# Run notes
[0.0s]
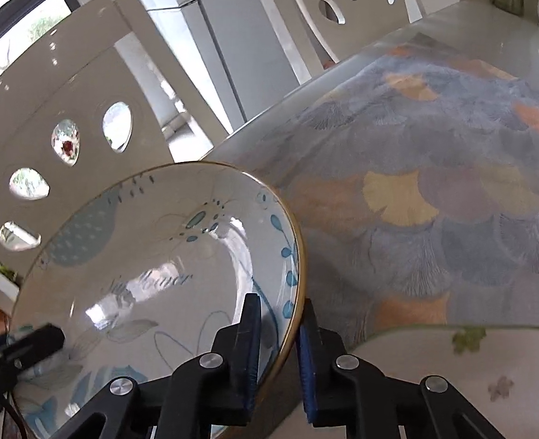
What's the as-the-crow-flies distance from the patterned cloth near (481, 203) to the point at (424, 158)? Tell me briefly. Close to 2.2 inches.
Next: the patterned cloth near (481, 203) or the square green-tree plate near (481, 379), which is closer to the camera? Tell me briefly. the square green-tree plate
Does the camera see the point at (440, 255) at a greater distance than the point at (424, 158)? no
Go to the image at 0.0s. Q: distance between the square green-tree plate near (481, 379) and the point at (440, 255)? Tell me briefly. Somewhere around 3.1 inches.
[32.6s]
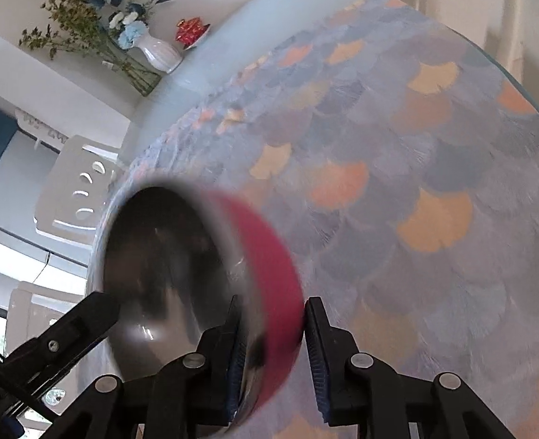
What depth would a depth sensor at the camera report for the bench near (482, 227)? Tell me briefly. I'd say 6.0 inches.
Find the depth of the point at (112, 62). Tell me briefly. That's 30.1 inches.
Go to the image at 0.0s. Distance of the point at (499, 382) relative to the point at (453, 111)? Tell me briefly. ~8.7 inches
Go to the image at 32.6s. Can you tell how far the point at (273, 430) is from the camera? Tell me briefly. Estimated at 7.1 inches.
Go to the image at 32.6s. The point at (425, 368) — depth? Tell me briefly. About 5.5 inches.
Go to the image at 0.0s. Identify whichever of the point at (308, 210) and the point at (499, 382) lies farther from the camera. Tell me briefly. The point at (308, 210) is farther.
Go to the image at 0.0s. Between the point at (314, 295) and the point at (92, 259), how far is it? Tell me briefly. It's about 6.1 inches.
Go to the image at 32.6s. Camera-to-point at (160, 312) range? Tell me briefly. I'd say 5.5 inches.
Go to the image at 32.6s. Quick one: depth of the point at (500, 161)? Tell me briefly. The camera is 6.1 inches from the point at (500, 161).
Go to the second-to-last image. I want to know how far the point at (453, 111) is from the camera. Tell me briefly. Maybe 8.4 inches.
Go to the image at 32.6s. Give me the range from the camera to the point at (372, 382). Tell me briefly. Approximately 2.5 inches.
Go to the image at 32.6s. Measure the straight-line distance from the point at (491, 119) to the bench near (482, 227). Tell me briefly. I'd say 3.6 inches.
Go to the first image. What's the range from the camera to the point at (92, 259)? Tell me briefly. Roughly 7.1 inches from the viewpoint.
